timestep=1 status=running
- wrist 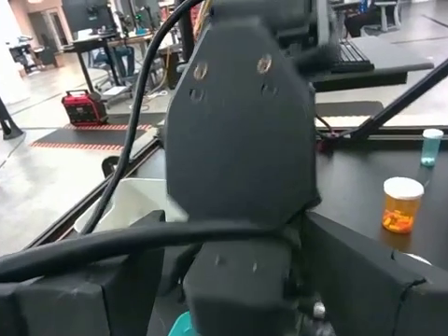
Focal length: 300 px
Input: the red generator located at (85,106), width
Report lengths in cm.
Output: 50
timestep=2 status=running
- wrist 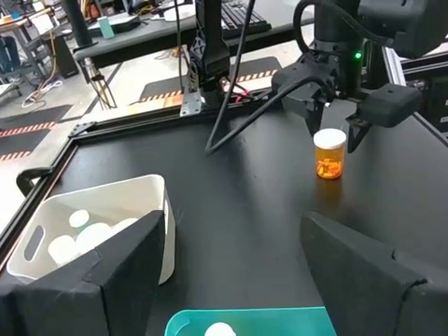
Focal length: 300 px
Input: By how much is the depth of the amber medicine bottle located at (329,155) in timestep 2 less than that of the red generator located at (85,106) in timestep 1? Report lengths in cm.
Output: 315
